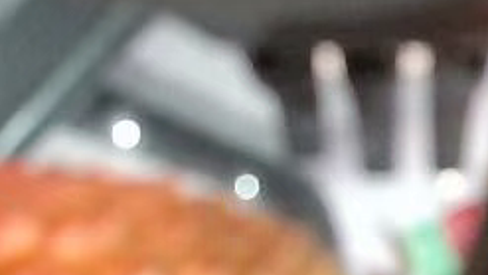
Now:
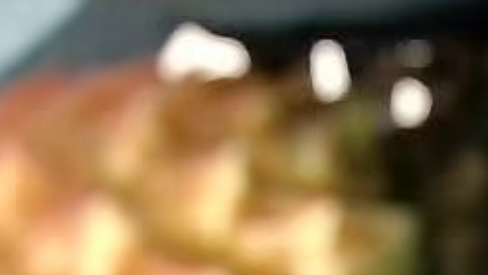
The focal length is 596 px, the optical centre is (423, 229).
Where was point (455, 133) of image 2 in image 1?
moved
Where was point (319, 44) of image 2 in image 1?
on the gripper
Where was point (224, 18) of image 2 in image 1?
on the gripper
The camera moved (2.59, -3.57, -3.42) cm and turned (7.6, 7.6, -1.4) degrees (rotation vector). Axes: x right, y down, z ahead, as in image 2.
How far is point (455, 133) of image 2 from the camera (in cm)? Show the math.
In image 1: it moved, so can't triangulate
Depth ≈ 6.7 cm
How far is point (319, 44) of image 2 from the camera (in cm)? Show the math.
In image 1: it moves with the camera, so can't triangulate
Depth ≈ 8.0 cm
